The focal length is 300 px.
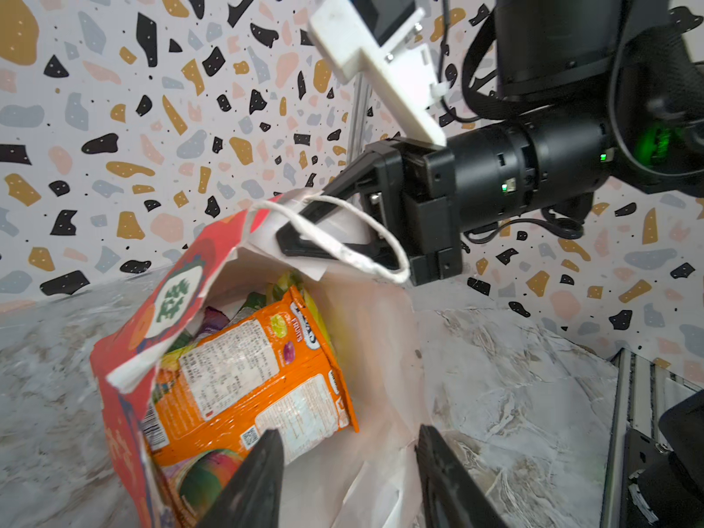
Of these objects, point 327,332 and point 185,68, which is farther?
point 185,68

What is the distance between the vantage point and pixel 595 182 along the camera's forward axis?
18.1 cm

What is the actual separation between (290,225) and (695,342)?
0.742m

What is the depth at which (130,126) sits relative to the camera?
18.84 inches

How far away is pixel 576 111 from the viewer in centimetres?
17.2

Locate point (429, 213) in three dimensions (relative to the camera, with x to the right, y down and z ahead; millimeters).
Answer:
(39, -24, 152)

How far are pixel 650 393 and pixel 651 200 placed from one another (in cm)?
30.7

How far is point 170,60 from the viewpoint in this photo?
48.5 cm

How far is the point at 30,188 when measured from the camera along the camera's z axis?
0.421 metres

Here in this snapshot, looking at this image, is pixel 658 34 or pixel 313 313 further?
pixel 313 313

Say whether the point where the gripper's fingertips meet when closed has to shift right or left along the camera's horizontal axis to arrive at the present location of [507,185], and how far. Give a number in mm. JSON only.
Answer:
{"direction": "right", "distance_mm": 91}

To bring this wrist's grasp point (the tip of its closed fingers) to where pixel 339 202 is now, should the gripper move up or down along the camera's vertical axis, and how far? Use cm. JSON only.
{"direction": "up", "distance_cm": 9.0}

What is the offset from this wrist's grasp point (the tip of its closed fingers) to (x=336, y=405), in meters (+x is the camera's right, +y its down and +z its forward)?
(-0.012, 0.052, 0.141)

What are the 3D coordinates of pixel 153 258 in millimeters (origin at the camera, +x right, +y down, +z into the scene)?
(-388, -8, 580)

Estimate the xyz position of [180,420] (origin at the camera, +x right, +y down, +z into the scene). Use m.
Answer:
(-0.111, 0.095, 0.186)

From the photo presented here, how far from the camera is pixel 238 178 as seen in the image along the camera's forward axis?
647 millimetres

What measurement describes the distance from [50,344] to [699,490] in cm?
76.3

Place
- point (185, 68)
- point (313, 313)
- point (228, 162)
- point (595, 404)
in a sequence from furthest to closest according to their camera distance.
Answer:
point (228, 162) > point (185, 68) > point (595, 404) > point (313, 313)

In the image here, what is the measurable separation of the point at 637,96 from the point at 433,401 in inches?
14.71

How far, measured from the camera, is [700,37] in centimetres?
43.9

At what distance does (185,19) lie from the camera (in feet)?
1.571

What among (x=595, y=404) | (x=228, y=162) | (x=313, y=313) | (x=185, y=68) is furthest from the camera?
(x=228, y=162)

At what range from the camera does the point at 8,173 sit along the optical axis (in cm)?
40.0

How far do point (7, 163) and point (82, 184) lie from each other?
0.076 meters

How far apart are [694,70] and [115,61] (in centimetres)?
60.9

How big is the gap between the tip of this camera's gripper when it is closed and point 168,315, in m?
0.119
